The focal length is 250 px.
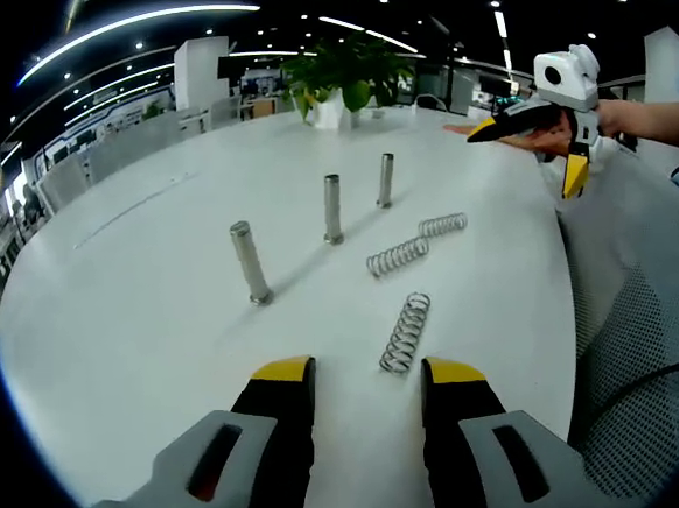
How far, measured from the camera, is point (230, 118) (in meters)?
2.648

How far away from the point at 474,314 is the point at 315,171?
300 millimetres

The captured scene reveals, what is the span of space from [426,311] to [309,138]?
54.3cm

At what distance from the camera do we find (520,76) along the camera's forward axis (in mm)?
3236

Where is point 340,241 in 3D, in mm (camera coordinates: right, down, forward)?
(0, -11, 216)

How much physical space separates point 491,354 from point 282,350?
0.127 metres

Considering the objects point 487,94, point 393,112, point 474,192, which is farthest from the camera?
point 487,94

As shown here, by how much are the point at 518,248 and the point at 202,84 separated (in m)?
5.384

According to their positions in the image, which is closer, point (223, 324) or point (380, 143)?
point (223, 324)

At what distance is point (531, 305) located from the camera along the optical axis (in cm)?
14.6

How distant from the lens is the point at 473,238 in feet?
0.713

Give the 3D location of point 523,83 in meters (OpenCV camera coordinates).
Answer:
(3.901, -3.800, 3.266)

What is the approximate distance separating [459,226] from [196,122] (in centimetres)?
319.4

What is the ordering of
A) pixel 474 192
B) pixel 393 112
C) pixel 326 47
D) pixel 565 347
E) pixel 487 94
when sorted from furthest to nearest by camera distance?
pixel 487 94, pixel 393 112, pixel 326 47, pixel 474 192, pixel 565 347

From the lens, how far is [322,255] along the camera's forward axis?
0.203 metres

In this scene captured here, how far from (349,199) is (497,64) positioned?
247.47 inches

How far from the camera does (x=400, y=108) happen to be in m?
1.228

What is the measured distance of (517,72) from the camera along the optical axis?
3.259 metres

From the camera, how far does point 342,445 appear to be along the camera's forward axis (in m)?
0.092

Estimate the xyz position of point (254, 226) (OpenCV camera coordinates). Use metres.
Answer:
(-0.088, -0.028, 0.244)

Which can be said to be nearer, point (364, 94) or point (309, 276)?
point (309, 276)

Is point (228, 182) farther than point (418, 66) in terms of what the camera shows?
No

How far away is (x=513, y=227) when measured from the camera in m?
0.231
